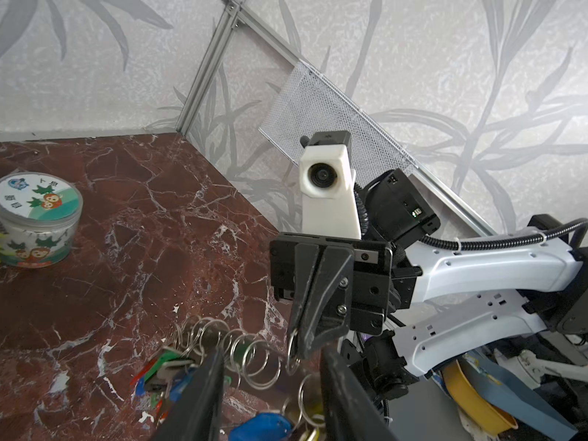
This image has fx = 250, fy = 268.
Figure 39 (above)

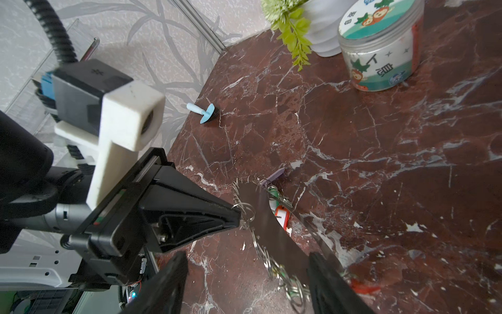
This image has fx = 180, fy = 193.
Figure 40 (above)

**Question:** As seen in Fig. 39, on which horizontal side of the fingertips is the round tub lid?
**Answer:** left

